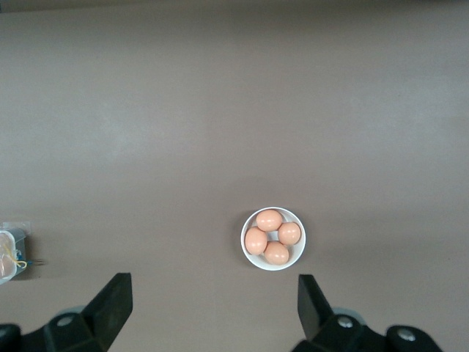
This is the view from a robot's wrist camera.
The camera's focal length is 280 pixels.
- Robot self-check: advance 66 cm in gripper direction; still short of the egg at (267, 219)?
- No.
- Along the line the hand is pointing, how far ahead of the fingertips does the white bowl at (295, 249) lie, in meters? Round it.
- Around 0.35 m forward.
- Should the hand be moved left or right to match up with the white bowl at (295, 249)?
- I'd say right.
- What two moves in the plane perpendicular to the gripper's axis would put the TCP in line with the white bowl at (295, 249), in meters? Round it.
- Move 0.13 m right and 0.12 m down.
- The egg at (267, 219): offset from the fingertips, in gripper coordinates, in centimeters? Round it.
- It's 7 cm right, 6 cm down and 35 cm forward.
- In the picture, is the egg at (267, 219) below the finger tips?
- No.
